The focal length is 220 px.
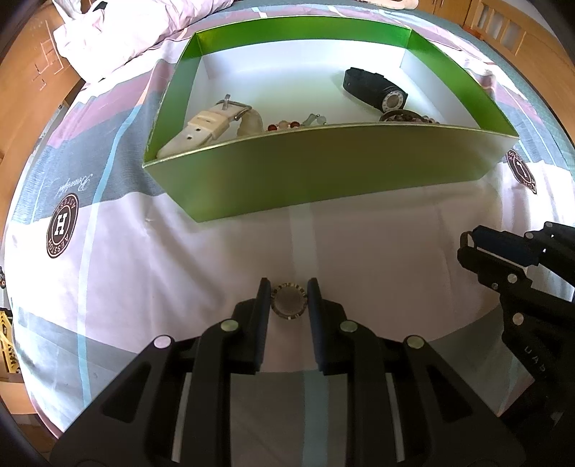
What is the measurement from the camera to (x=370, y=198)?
0.506 ft

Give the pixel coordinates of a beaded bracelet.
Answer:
(283, 125)

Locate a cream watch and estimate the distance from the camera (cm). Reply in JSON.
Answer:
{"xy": [212, 124], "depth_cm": 10.5}

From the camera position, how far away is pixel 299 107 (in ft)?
0.624

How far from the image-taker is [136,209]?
0.155m

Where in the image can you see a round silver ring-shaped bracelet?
[288, 301]

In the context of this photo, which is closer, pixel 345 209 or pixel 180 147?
pixel 180 147

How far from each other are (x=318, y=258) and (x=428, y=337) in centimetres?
9.8

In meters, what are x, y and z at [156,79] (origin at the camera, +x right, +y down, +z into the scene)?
(-0.192, -0.219, 0.228)

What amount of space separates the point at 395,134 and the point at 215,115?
9.7 cm

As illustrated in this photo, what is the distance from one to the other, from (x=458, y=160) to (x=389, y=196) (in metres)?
0.065

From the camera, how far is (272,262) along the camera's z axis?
0.457ft

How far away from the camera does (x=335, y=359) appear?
6.6cm

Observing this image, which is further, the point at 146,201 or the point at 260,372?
the point at 146,201

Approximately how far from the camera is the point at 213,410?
40mm

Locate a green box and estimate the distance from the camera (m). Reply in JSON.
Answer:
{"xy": [323, 172], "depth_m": 0.121}

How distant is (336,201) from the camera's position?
0.154m

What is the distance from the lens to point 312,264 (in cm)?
13.8

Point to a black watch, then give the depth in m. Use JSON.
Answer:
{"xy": [376, 89], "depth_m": 0.164}

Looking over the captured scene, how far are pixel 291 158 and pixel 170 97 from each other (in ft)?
0.320

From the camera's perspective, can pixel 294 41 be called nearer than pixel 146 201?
No

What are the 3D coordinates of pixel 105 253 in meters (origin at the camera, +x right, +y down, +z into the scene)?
(-0.157, 0.022, 0.143)
